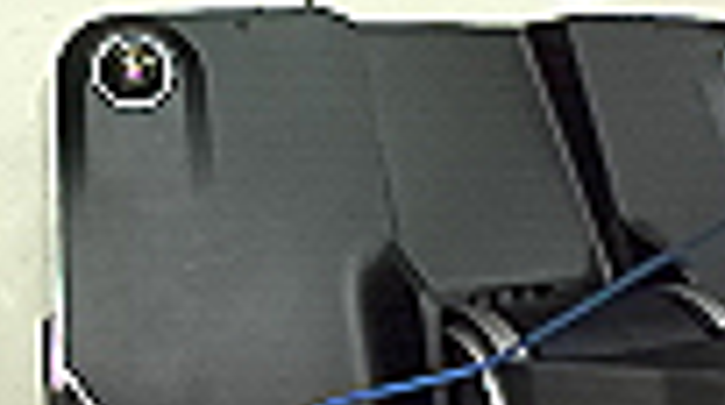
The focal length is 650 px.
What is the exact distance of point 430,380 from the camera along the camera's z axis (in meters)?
0.370

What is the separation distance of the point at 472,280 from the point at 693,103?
277mm

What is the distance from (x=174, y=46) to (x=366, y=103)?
0.147m

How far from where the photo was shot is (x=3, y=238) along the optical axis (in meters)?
0.670

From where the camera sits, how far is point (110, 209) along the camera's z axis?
1.378ft

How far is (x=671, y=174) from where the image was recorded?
0.572 meters

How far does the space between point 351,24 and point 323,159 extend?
4.58 inches

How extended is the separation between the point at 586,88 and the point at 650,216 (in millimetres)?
120

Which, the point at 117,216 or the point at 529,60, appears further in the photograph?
the point at 529,60

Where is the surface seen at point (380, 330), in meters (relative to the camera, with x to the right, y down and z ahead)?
(0.011, 0.086, 0.439)

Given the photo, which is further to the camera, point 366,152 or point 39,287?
point 39,287

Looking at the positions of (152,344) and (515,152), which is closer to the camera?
(152,344)

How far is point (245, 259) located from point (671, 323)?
0.272 meters

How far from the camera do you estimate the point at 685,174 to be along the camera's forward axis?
0.577 meters

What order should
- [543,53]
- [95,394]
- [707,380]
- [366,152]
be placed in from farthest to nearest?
[543,53], [366,152], [95,394], [707,380]

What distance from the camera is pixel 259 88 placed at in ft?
1.538

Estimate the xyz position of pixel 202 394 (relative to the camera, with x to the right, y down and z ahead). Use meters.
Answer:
(-0.102, 0.122, 0.406)

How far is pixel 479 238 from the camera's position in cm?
52.0

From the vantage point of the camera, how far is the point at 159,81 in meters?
0.439

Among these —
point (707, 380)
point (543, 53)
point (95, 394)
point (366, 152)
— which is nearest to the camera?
point (707, 380)

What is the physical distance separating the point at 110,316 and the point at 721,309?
0.396m

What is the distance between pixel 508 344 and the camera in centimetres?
38.1

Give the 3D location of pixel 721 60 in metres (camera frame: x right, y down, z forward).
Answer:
(0.332, -0.133, 0.619)
